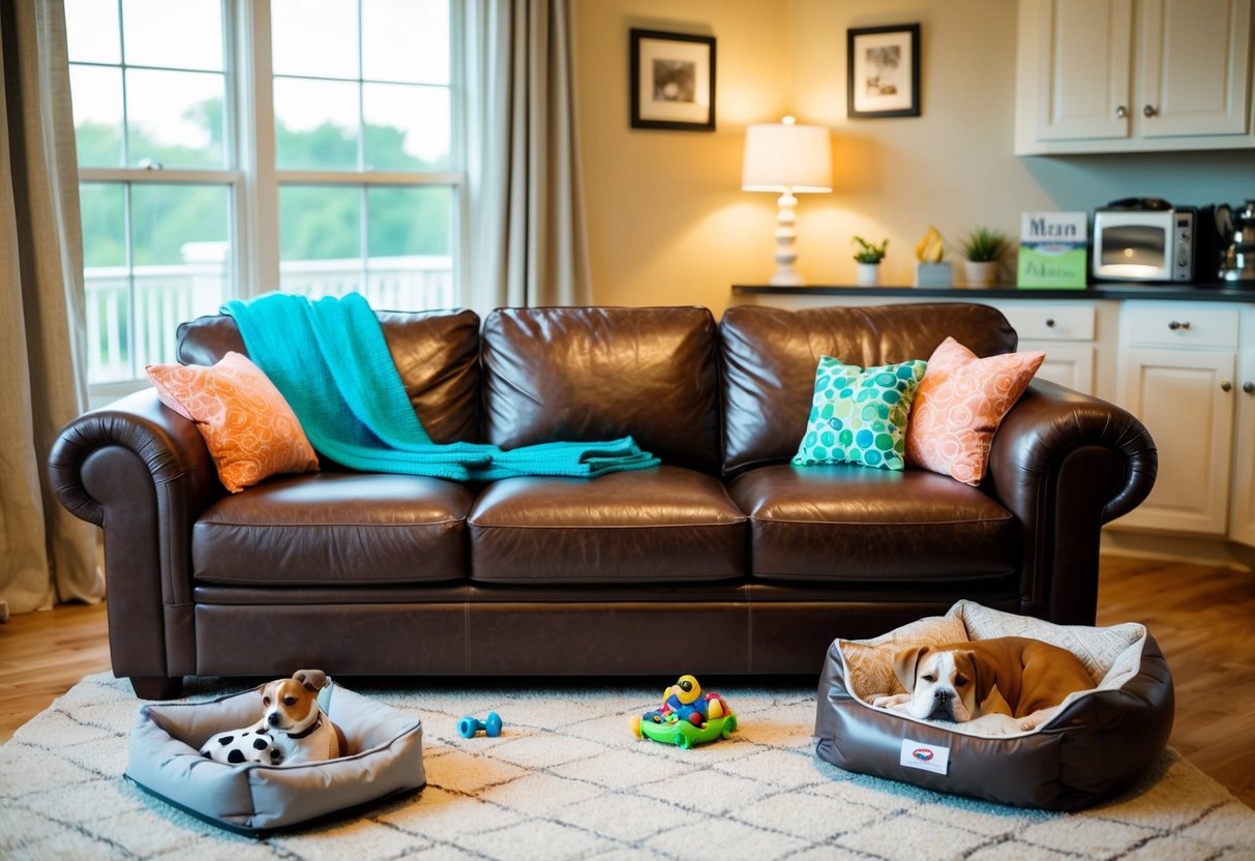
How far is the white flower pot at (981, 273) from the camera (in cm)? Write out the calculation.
Edges: (963, 270), (998, 270)
Physical span: about 13.2 cm
Span in the image = 998 - 963 = 35 px
Focal length: about 1350 px
Depth = focal length * physical span / span in the image = 1350 * 13.2 / 35 = 509.1 cm
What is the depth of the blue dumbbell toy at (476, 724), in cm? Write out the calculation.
Edges: (456, 726), (502, 723)
Physical span: about 9.8 cm
Span in the image = sqrt((502 - 456)^2 + (726 - 723)^2) = 46 px
Depth = focal length * physical span / span in the image = 1350 * 9.8 / 46 = 287.6 cm
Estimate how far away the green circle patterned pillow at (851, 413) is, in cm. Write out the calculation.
Edges: (792, 462), (926, 361)
Physical span: about 43.4 cm
Span in the image = sqrt((926 - 792)^2 + (462 - 361)^2) = 168 px
Depth = focal length * physical span / span in the image = 1350 * 43.4 / 168 = 348.8 cm
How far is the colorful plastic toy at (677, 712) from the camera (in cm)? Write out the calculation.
Edges: (635, 736), (698, 681)
Physical span: about 17.8 cm
Span in the image = sqrt((698 - 635)^2 + (736 - 681)^2) = 84 px
Depth = focal length * physical span / span in the image = 1350 * 17.8 / 84 = 286.1 cm
